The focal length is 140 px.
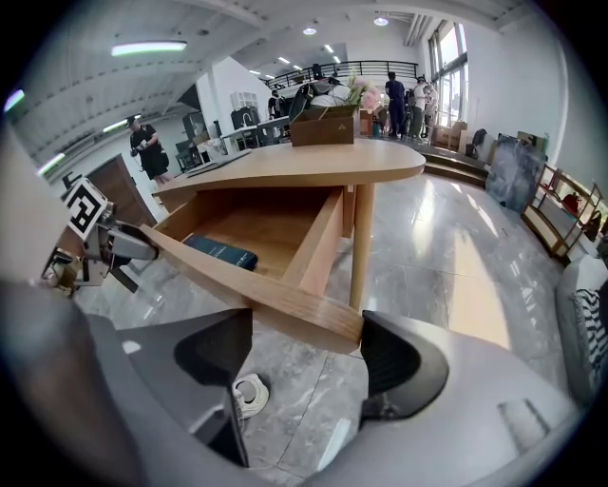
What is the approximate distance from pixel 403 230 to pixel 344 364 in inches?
27.39

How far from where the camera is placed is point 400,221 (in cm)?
75.7

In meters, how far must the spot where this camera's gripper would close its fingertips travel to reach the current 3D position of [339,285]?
0.451

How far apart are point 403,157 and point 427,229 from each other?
2.366 feet

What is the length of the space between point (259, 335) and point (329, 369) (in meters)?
0.244

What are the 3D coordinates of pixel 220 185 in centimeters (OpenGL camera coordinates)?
(-14.3, 9.1, -20.8)

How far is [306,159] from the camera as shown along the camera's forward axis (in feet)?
0.700

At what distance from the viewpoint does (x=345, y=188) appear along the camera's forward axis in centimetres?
19.3

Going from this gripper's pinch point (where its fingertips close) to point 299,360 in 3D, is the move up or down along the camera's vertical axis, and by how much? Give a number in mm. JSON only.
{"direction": "down", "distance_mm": 302}

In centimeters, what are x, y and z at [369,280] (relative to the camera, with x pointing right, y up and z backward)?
(24.2, -15.6, -51.6)

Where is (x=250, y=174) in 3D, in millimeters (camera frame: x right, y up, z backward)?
(-82, 95, -189)

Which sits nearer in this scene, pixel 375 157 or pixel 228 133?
pixel 375 157

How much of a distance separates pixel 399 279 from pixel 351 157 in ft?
1.668

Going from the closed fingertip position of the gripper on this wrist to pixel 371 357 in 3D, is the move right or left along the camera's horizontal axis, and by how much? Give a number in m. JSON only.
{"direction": "right", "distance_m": 0.043}

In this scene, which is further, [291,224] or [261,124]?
[261,124]

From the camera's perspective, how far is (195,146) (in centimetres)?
292.6

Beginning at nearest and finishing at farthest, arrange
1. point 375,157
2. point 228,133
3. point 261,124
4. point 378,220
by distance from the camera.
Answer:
1. point 375,157
2. point 378,220
3. point 261,124
4. point 228,133

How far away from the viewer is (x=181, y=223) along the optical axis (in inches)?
10.54

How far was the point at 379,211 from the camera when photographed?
2.798ft

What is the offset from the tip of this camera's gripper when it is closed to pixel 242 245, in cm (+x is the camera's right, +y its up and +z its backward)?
(-10.6, 4.2, -13.2)

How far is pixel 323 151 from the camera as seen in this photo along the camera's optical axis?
25.8 cm

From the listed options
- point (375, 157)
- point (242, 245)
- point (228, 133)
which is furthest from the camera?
point (228, 133)

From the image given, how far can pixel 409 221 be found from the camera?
0.747m

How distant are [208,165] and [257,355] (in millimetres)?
590

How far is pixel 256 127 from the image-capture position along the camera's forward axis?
8.191 ft

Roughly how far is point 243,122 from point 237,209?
135.64 inches
